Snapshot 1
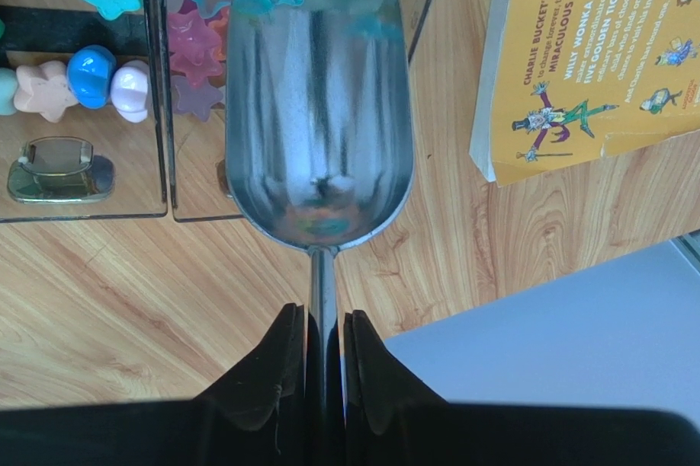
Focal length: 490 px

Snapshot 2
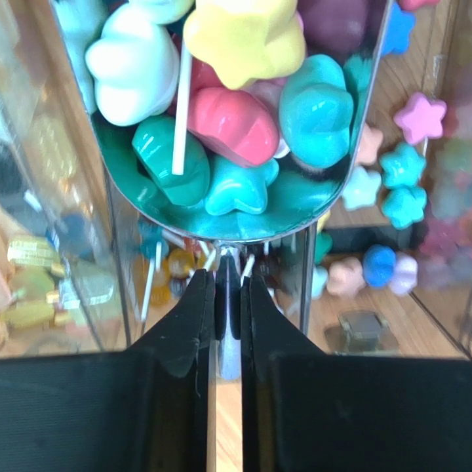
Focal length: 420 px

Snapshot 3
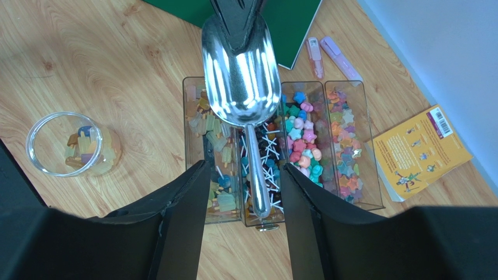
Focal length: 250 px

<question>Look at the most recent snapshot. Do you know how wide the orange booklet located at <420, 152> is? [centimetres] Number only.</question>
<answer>12.9</answer>
